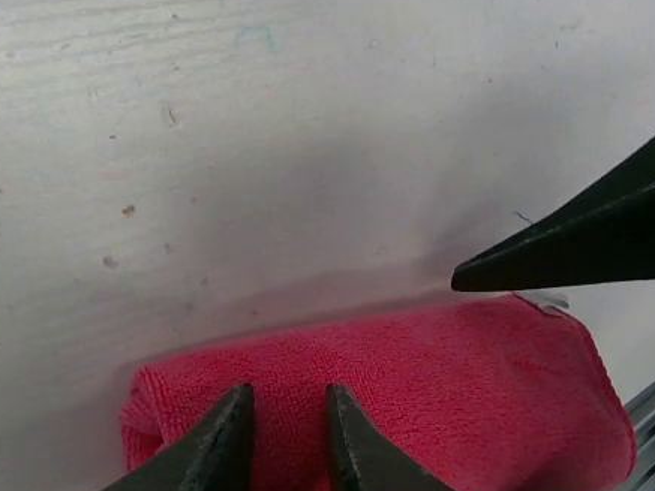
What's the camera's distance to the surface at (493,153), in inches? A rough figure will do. 10
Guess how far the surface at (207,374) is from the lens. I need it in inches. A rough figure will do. 6
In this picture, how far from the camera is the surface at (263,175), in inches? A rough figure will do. 7
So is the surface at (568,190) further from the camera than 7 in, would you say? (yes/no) Yes.
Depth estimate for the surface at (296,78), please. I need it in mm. 190
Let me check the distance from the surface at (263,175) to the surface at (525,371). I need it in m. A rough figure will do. 0.10
